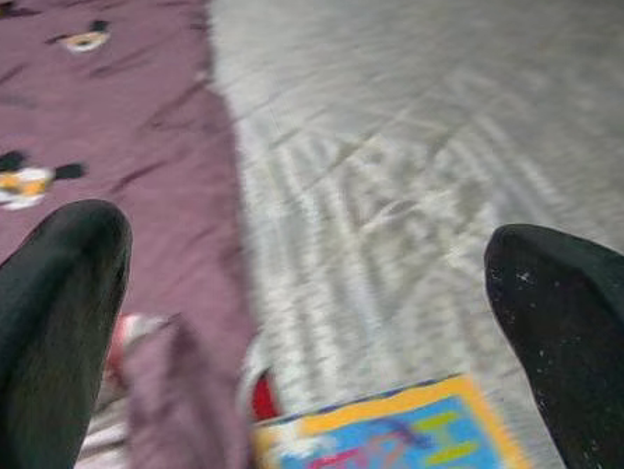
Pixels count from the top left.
Is the point at 277,403 nearer to the point the photo was taken from than the point at 328,60?
yes
Work out which of the point at 104,455 and the point at 514,70 is closer to the camera. Reply in plain English.
It looks like the point at 104,455 is nearer.
Tell me the distance from the camera to the point at 245,70. Answer in mm. Reply in plain English.
Around 991mm.
If I'm looking through this camera, how far away is the point at 46,104? Answer in mm. Reply in plain English.
It's 854mm away.
Give an estimate of the distance between the point at 46,104 and the point at 277,403. Answer in mm. Reply in plain English.
Looks like 641mm.
How long would a straight line from the point at 245,70 to the point at 514,70 be? Answer in mm. Reply in plain English.
It's about 465mm.
How far back from the lens is the point at 577,32? Answer in mm. Reply in plain English.
That's 1115mm.
How much distance lies between the point at 328,60 and the point at 104,455, point to point? Answer in mm. Reply in plain English.
About 800mm apart.
